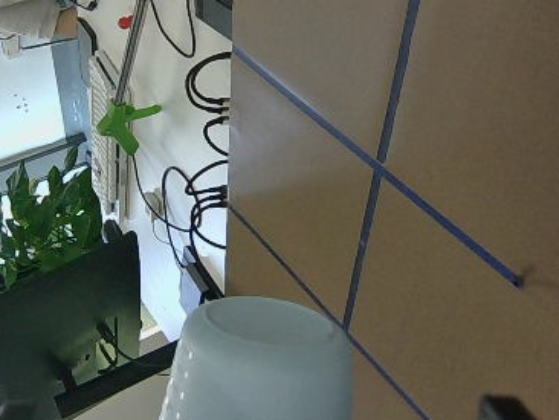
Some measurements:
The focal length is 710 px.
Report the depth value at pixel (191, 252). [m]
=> about 1.323 m
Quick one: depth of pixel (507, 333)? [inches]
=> about 23.5 in
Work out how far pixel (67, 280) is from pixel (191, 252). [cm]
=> about 29.4 cm
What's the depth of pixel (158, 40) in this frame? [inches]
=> about 43.5 in
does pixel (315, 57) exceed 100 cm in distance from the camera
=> nope
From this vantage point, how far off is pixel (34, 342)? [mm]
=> about 1127 mm
